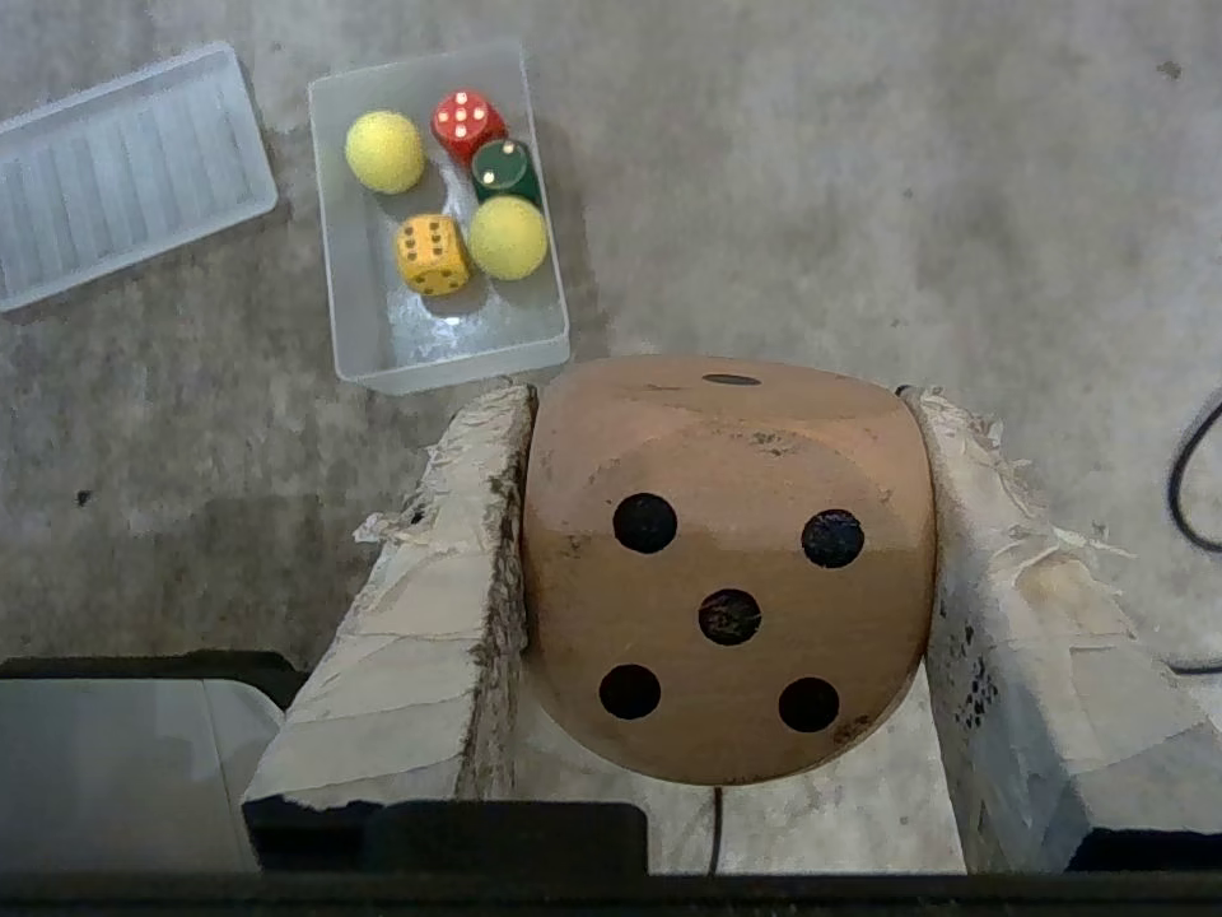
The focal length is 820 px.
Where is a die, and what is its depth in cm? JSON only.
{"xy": [434, 271], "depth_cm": 65.6}
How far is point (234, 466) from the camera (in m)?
0.682
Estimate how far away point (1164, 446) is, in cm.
63.6
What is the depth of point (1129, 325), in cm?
65.7
